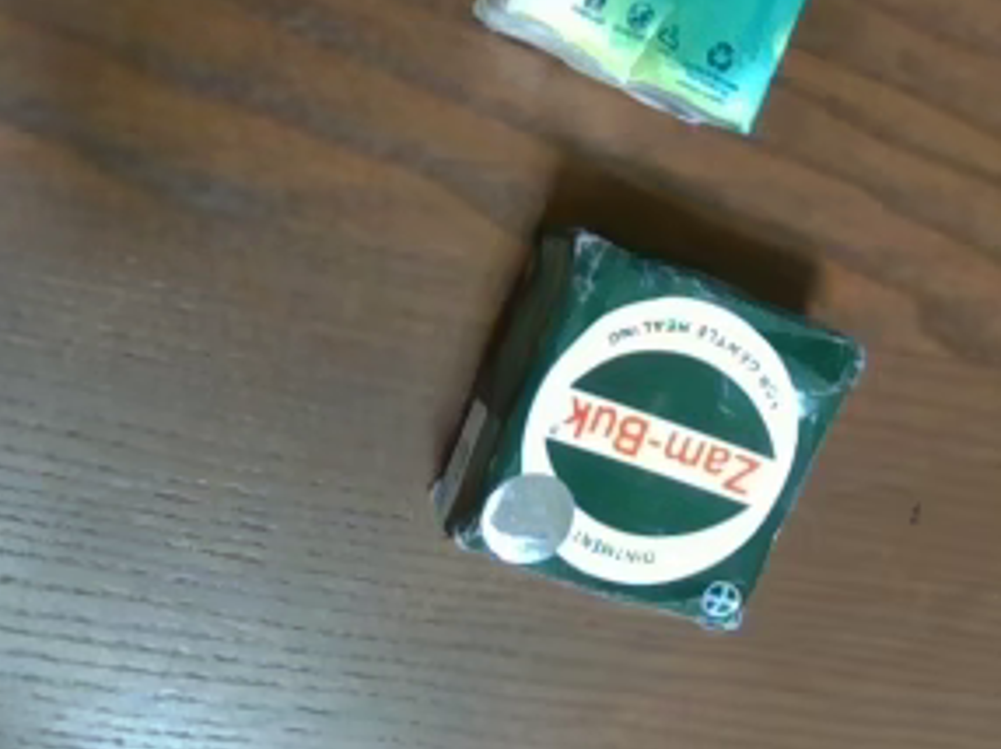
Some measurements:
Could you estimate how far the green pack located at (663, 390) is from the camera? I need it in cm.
20.6
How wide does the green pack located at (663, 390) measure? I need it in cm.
6.4
